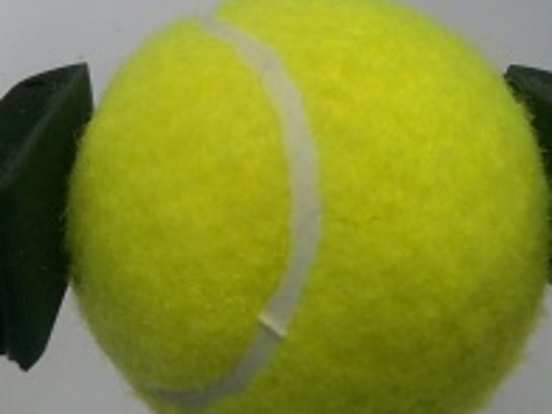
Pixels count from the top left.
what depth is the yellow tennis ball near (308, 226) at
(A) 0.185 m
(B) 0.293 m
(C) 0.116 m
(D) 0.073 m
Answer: (D)
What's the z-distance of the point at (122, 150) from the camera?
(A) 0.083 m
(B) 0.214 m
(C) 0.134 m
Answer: (A)
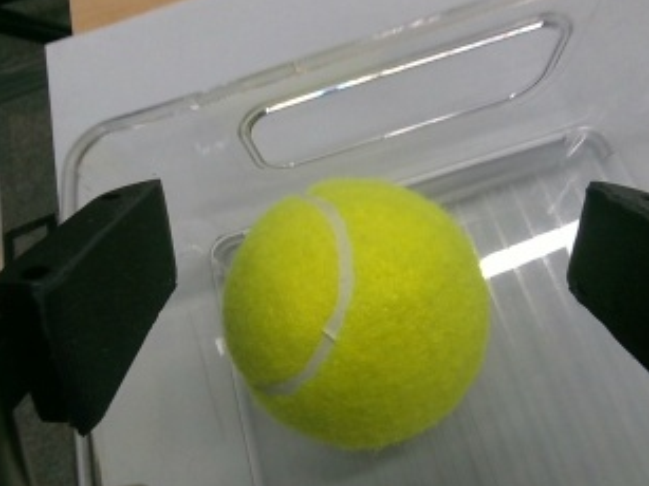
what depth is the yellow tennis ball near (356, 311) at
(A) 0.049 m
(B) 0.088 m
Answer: (B)
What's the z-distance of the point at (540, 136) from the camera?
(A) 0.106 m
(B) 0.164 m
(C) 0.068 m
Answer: (B)
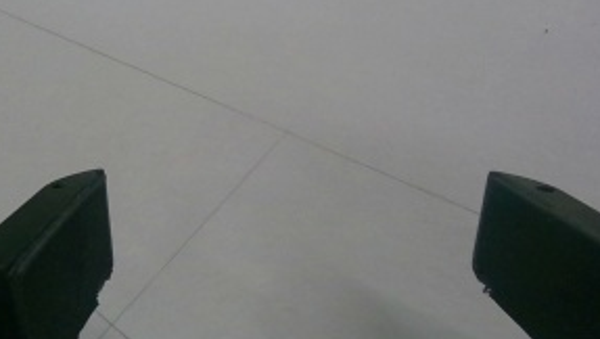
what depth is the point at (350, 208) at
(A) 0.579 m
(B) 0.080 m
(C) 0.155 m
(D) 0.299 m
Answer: (C)
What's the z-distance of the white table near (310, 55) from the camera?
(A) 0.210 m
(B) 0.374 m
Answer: (A)
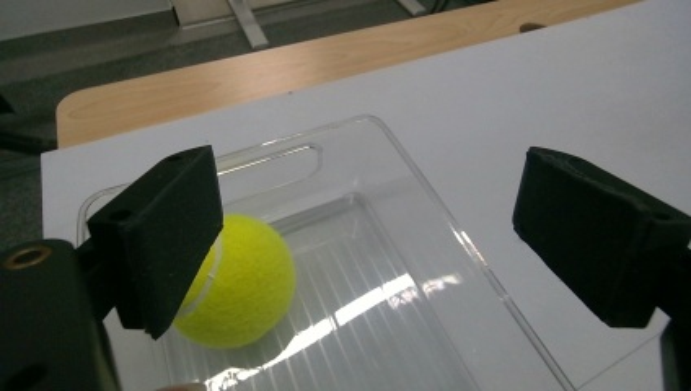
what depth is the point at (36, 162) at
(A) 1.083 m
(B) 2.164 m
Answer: (A)
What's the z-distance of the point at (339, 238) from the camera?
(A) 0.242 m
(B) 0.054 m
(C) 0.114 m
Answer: (A)
